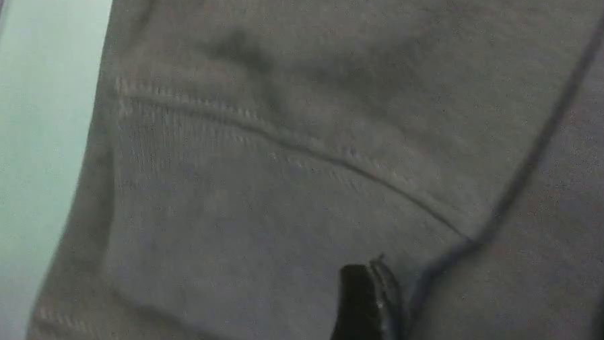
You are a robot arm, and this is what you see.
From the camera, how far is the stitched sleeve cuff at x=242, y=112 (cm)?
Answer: 14.4 cm
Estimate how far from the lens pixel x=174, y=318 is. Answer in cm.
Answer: 15.7 cm
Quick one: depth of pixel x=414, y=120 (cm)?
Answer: 13.2 cm
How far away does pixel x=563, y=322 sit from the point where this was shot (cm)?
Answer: 12.4 cm
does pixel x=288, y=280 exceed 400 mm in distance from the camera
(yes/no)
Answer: No
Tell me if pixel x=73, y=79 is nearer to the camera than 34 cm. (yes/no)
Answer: Yes
